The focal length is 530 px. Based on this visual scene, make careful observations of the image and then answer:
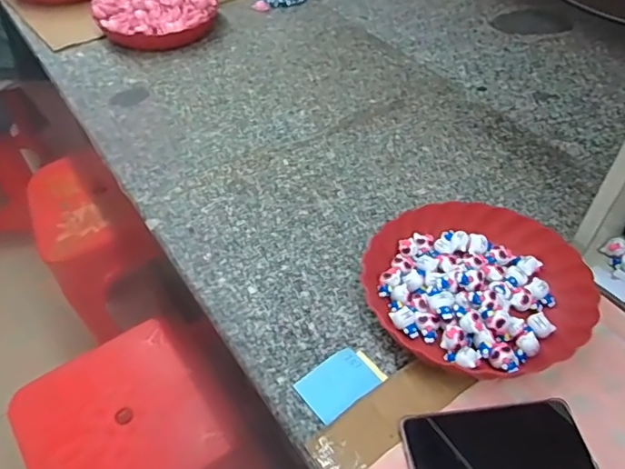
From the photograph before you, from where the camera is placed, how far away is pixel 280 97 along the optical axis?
938 mm

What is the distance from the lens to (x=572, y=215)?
2.348ft

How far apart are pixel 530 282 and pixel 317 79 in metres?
0.564

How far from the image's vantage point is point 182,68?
3.311 feet

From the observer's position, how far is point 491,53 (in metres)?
1.054

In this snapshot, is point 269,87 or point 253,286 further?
point 269,87

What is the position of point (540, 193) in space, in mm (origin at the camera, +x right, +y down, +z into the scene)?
(327, -59, 757)

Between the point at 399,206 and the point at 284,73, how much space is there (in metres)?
0.410

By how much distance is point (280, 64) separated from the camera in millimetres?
1025

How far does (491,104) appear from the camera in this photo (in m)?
0.921

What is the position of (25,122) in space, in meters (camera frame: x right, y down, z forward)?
(-0.925, -0.362, 1.704)

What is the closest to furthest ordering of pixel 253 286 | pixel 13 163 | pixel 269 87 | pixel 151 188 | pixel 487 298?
pixel 487 298, pixel 253 286, pixel 151 188, pixel 269 87, pixel 13 163

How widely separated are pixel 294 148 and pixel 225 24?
0.474 meters

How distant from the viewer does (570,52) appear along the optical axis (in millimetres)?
1060

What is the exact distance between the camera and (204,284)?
64.6cm

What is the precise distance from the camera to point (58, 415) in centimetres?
76.1

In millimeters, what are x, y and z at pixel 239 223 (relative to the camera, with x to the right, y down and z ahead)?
(-99, -15, 718)

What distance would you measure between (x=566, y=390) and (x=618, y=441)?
0.195 feet

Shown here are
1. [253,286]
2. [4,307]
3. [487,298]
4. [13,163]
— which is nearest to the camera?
[487,298]

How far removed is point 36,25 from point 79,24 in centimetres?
9.0

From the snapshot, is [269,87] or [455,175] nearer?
[455,175]

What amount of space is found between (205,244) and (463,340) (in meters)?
0.342

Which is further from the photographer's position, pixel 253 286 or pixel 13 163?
pixel 13 163
